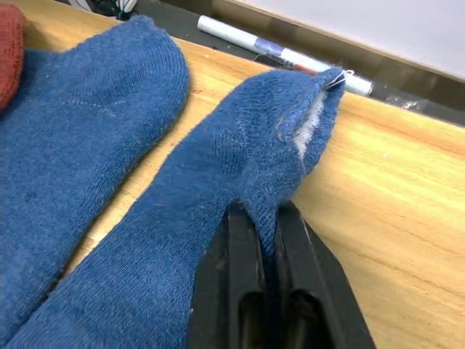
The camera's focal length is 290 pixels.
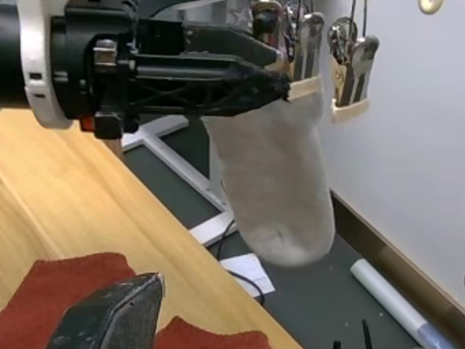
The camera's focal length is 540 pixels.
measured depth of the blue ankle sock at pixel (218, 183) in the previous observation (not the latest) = 107mm.
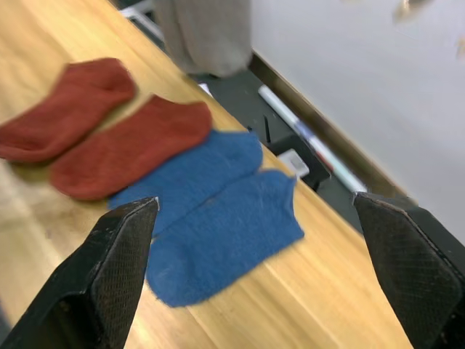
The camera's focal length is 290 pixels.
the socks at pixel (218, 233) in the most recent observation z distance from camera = 272mm.
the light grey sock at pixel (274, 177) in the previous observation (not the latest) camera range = 307mm.
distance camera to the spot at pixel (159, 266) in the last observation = 251mm.
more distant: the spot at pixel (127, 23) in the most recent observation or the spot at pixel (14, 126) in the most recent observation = The spot at pixel (127, 23) in the most recent observation.
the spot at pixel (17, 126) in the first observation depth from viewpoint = 139mm.
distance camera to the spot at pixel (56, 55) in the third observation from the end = 146mm.
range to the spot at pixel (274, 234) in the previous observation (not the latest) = 334mm.
